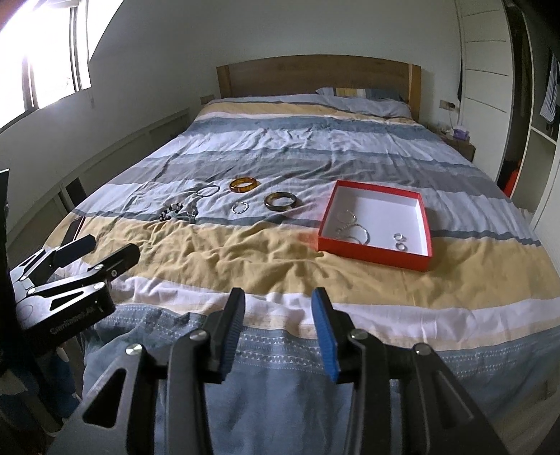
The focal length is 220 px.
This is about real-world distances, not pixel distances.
Q: Pixel [293, 51] is how far from pixel [215, 232]?
A: Approx. 1.892 m
Q: Pixel [287, 247] is how far from pixel [260, 286]?
A: Approx. 0.091 m
Q: Pixel [372, 410] is how far from pixel [114, 94]?
A: Approx. 1.945 m
Q: From this vantage point, how far off is pixel [293, 51]?
A: Approx. 1.481 m
